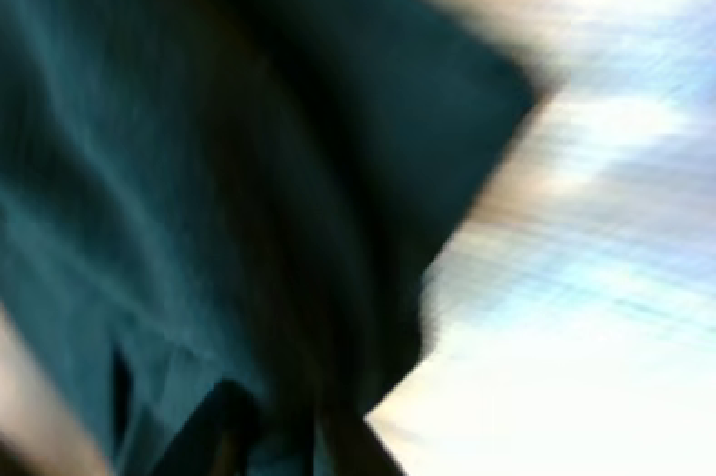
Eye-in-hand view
EE-frame delta to the dark cloth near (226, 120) (cm): 1.3 left, 2.7 up and 7.2 forward
